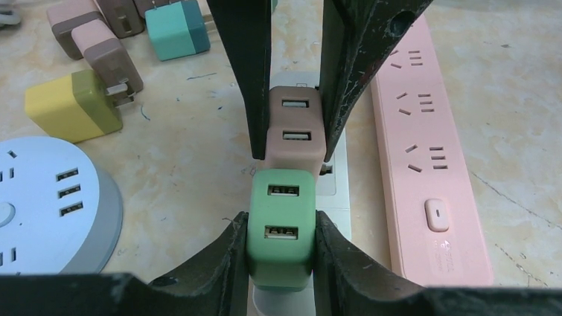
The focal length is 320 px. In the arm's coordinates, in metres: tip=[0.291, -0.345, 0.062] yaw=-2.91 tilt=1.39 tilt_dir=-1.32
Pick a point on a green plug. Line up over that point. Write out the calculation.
Green plug: pixel (281, 222)
Where the gripper would land: (281, 220)
Gap right in the image ≈ 0.002 m
Gap up in the image ≈ -0.012 m
Image right, in the arm's axes = (cos(yaw), sin(yaw)) = (cos(-2.91), sin(-2.91)) = (-0.973, -0.230)
Image up, in the arm's axes = (-sin(yaw), cos(yaw)) = (0.230, -0.973)
Move = gap right × image right + gap up × image up = 0.002 × (-0.973, -0.230) + (-0.012) × (0.230, -0.973) = (-0.005, 0.011) m
New position = tip + move = (0.291, -0.345) + (-0.005, 0.011) = (0.286, -0.334) m
Length of the move = √((-0.005)² + 0.011²) = 0.012 m
Lined up to begin with (within 0.02 m)? 0.012 < 0.02, so yes
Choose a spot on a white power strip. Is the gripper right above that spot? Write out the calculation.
White power strip: pixel (42, 204)
Where the gripper would land: (281, 220)
Gap right in the image ≈ -0.135 m
Gap up in the image ≈ 0.019 m
Image right, in the arm's axes = (cos(yaw), sin(yaw)) = (cos(-2.91), sin(-2.91)) = (-0.973, -0.230)
Image up, in the arm's axes = (-sin(yaw), cos(yaw)) = (0.230, -0.973)
Move = gap right × image right + gap up × image up = -0.135 × (-0.973, -0.230) + 0.019 × (0.230, -0.973) = (0.136, 0.013) m
New position = tip + move = (0.291, -0.345) + (0.136, 0.013) = (0.427, -0.332) m
Length of the move = √(0.136² + 0.013²) = 0.137 m
Lined up (within 0.02 m)? 0.137 ≥ 0.02, so no
